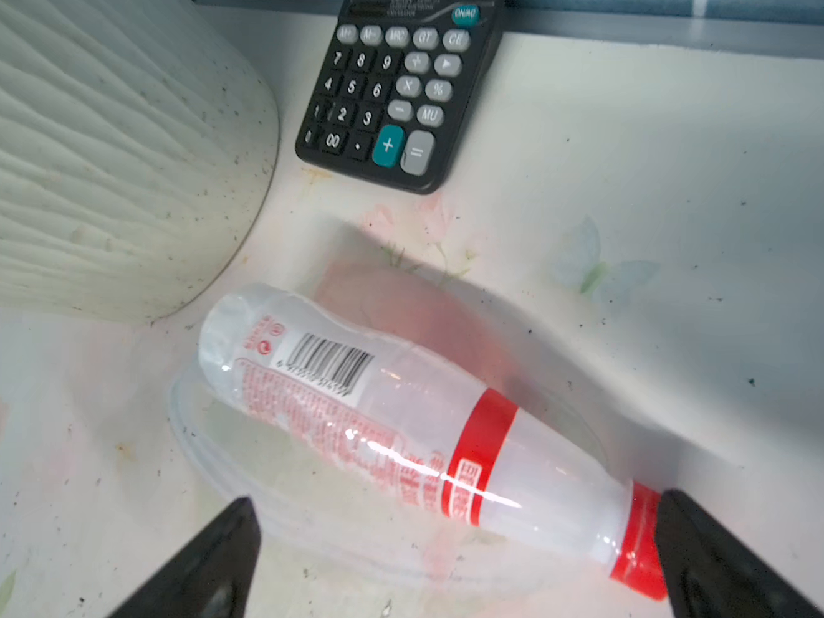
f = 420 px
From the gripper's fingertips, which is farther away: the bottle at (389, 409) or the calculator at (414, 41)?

calculator

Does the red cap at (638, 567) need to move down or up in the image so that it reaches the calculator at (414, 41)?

up

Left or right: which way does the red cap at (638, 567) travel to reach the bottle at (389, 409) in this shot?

left

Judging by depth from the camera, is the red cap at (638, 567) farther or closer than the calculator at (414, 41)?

closer

